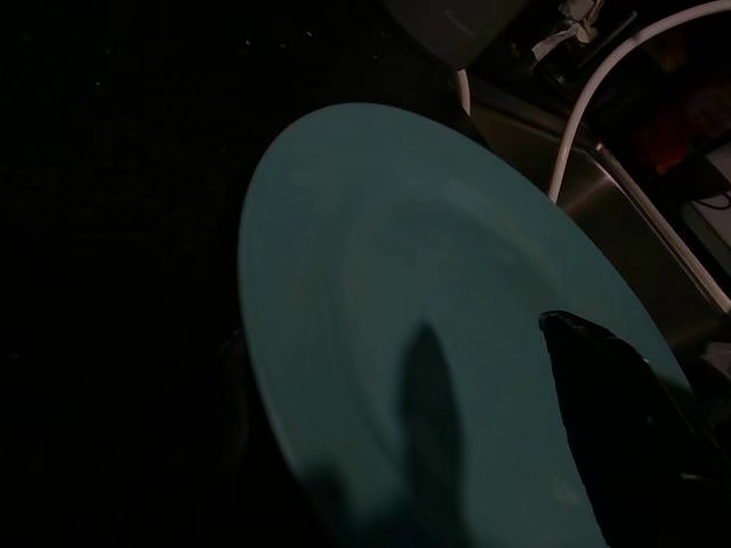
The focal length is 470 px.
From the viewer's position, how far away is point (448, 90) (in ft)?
1.190

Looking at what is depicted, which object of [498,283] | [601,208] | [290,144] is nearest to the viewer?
[290,144]

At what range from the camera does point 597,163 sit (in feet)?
2.110

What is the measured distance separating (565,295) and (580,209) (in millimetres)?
530

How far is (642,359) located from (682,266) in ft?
2.278

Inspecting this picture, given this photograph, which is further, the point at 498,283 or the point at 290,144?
the point at 498,283

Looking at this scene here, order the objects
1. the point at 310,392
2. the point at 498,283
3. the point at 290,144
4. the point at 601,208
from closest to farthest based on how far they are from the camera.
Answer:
the point at 310,392, the point at 290,144, the point at 498,283, the point at 601,208

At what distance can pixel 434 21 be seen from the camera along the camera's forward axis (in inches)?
14.47

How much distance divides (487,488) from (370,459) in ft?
0.147

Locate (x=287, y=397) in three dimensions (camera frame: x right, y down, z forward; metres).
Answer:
(-0.016, 0.026, 0.091)

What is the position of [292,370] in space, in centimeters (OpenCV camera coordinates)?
(-1.6, 2.2, 9.7)

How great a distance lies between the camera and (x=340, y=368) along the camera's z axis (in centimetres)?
11.5

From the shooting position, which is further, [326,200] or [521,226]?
[521,226]

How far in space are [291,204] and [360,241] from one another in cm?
3.2

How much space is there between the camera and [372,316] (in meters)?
0.138

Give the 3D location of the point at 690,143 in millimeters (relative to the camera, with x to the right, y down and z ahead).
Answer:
(502, -193, 714)

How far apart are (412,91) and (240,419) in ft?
0.923

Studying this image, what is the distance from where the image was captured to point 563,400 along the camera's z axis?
0.094 m

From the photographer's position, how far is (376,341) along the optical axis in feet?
0.438

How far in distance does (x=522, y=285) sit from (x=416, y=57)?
0.232 metres

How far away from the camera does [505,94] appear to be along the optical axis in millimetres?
462

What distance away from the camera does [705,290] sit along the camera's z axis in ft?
2.079

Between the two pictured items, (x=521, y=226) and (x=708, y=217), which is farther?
(x=708, y=217)
